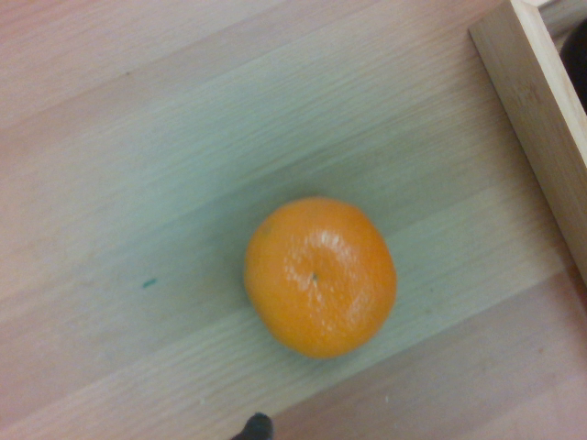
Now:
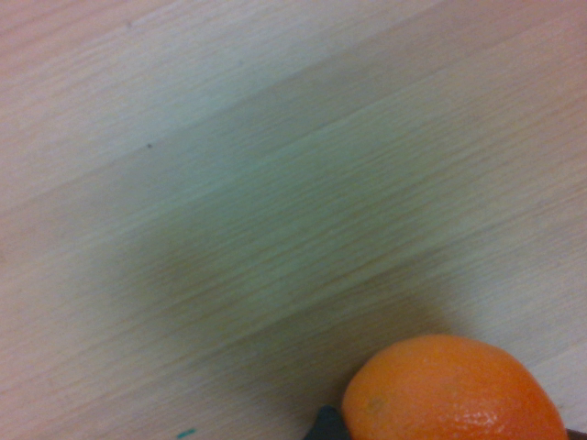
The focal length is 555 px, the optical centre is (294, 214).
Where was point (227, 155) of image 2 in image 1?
[179, 82]
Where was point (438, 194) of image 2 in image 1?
[323, 111]
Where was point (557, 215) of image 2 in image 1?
[403, 127]
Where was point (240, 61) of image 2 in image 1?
[188, 20]
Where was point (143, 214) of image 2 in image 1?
[122, 121]
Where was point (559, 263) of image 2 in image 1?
[405, 160]
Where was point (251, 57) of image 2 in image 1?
[195, 17]
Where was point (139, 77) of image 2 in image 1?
[121, 29]
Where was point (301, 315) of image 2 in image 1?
[230, 193]
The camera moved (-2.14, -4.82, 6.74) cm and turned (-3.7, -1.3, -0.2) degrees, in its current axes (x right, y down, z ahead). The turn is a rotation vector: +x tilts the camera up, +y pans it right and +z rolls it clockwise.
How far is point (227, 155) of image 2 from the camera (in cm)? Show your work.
Match in image 1: (179, 82)
Lens distortion: small
Corrected for the turn = (179, 82) rotated by (3.7, 1.3, 0.2) degrees = (191, 44)
Disparity in y = 44 - 155 = -111 px
Pixels from centre = 44 - 214 = -170 px
Depth = (focal length * move down - pixels from centre * move ahead) / disparity = (555 * (-4.82) - (-170) * 6.74) / (-111) = (-2675.1 - (-1145.8)) / (-111) = -1529.3 / (-111) = 13.8 cm
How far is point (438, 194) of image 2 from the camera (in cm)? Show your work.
Match in image 1: (323, 111)
Lens distortion: small
Corrected for the turn = (323, 111) rotated by (3.7, 1.3, 0.2) degrees = (337, 73)
Disparity in y = 73 - 194 = -121 px
Pixels from centre = 73 - 214 = -141 px
Depth = (focal length * move down - pixels from centre * move ahead) / disparity = (555 * (-4.82) - (-141) * 6.74) / (-121) = (-2675.1 - (-950.34)) / (-121) = -1724.76 / (-121) = 14.3 cm
